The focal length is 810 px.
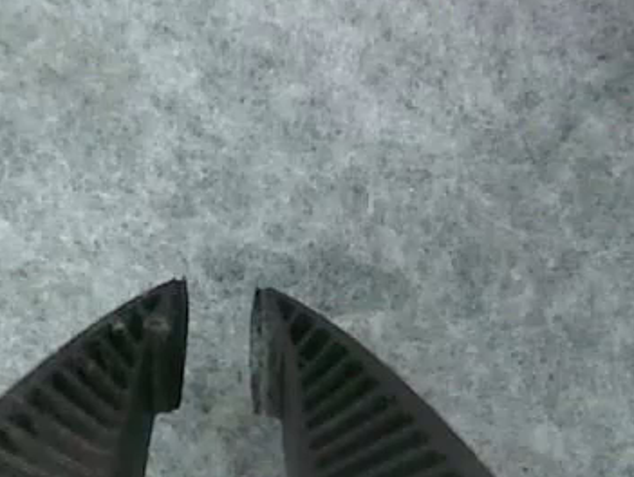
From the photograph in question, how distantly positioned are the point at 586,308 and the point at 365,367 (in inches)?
2.21

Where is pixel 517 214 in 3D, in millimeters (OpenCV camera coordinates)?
(36, -4, 149)

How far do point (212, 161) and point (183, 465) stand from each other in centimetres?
5.1

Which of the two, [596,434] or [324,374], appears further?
[596,434]

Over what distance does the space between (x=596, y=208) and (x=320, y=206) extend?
0.051 meters

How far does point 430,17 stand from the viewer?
0.483 feet

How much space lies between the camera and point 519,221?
14.8 cm

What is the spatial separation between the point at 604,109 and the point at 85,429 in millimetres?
108

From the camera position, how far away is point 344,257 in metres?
0.144

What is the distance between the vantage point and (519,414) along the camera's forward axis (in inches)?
5.80

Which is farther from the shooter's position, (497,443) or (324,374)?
(497,443)

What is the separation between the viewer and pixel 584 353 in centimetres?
15.0

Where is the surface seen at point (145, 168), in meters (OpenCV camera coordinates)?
(-0.030, -0.012, 0.140)

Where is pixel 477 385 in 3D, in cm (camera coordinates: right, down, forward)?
(2.8, 2.5, 14.6)

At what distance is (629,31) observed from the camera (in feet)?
0.504

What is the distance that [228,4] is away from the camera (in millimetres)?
143

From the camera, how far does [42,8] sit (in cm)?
14.0

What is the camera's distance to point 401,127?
14.5cm

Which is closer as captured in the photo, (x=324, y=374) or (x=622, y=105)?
(x=324, y=374)

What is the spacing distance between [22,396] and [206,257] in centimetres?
4.6
